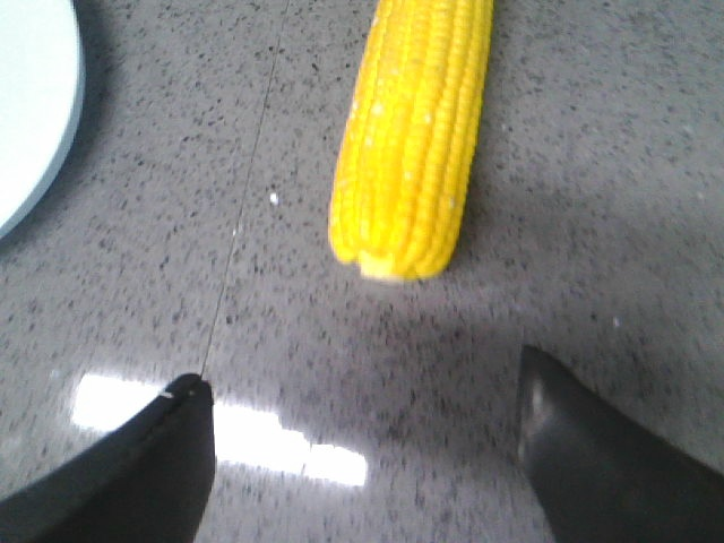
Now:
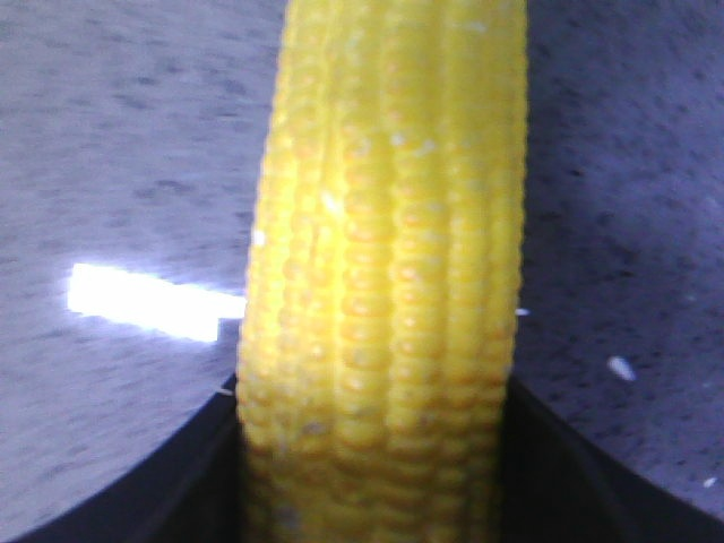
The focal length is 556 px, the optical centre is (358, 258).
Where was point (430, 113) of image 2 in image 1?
out of view
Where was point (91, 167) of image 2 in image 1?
[206, 46]
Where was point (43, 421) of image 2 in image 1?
[163, 202]
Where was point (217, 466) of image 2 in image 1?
on the gripper
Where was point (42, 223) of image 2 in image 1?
[174, 79]
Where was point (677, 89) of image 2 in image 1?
out of view
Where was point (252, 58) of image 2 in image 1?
out of view
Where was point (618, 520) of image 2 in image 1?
on the gripper
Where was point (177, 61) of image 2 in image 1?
out of view
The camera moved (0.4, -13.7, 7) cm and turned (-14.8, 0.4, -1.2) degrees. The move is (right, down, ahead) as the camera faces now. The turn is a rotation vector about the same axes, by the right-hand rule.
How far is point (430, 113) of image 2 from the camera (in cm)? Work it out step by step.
Match in image 1: out of view, so can't triangulate
Depth: about 8.3 cm
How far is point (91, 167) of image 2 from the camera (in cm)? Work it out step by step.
Match in image 1: (206, 46)
Lens distortion: small
Corrected for the turn = (206, 46) rotated by (14.8, -0.4, 1.2) degrees = (185, -146)
Disparity in y = -146 - 167 = -313 px
Pixels from centre = -146 - 258 = -404 px
Depth = (focal length * move down - pixels from centre * move ahead) / disparity = (556 * (-13.7) - (-404) * 7) / (-313) = (-7617.2 - (-2828)) / (-313) = -4789.2 / (-313) = 15.3 cm
